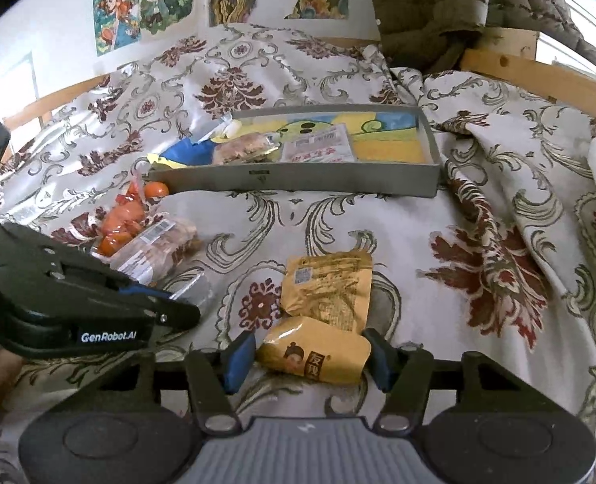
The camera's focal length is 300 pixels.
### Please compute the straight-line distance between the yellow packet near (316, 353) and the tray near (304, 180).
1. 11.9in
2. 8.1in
2

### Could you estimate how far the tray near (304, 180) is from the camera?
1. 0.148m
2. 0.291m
2

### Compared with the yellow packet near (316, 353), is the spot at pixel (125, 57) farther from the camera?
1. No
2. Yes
2

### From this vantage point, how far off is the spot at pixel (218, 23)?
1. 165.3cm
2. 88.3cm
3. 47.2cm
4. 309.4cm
2

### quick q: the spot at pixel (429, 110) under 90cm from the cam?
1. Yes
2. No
1

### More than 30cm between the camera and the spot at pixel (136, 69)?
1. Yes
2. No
1

